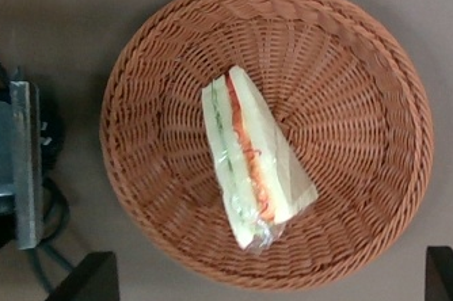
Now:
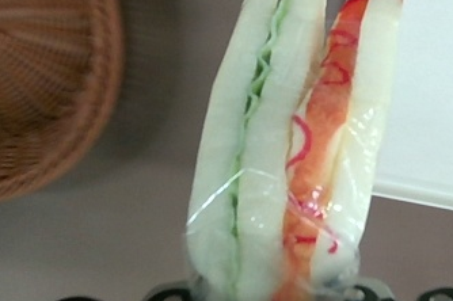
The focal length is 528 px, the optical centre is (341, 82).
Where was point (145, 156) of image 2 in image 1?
[422, 225]
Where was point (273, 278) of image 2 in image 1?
out of view
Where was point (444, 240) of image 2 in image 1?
out of view
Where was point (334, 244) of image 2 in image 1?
moved
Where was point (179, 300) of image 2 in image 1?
on the gripper
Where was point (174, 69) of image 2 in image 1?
[448, 149]
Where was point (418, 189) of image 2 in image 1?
out of view
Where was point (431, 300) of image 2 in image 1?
on the gripper
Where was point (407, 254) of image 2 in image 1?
out of view
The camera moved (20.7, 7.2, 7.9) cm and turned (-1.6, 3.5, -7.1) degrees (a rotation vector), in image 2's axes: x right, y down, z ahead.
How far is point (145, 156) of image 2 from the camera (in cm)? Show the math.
Same point in image 1: (422, 225)
Lens distortion: small
Without the rotation = (422, 225) rotated by (1.6, -3.5, 7.1) degrees = (372, 215)
Shift in x = 372 - 145 = 227 px
Pixels from centre = 372 - 341 = 31 px
Depth = (focal length * move right - pixels from centre * move ahead) / shift = (528 * 20.7 - 31 * 7.9) / 227 = (10929.6 - 244.9) / 227 = 10684.7 / 227 = 47.1 cm
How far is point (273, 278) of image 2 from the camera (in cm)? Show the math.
Same point in image 1: out of view, so can't triangulate
Estimated depth ~ 11.6 cm
